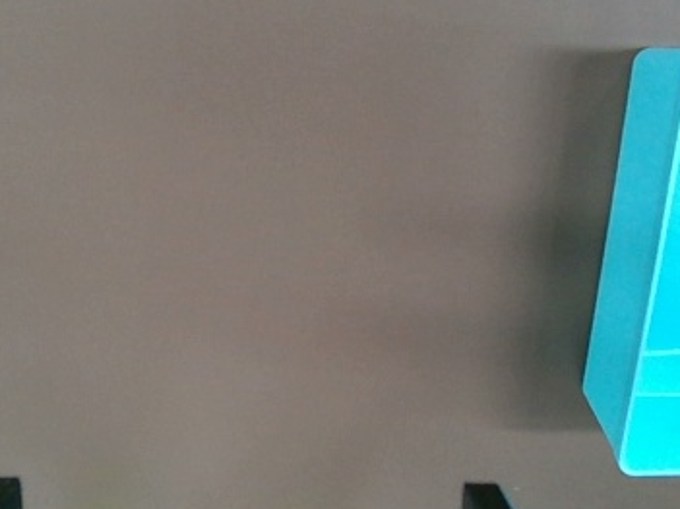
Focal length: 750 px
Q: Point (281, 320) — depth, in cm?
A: The camera sees point (281, 320) at a depth of 63.4 cm.
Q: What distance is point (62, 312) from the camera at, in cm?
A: Point (62, 312) appears at a camera distance of 61.6 cm.
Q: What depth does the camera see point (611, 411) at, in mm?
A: Point (611, 411) is at a depth of 605 mm.
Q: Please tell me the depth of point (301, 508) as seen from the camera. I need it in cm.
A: The estimated depth of point (301, 508) from the camera is 70.2 cm.
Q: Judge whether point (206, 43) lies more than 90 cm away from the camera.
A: no
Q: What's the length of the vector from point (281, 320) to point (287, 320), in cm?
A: The distance of point (281, 320) from point (287, 320) is about 0.5 cm.
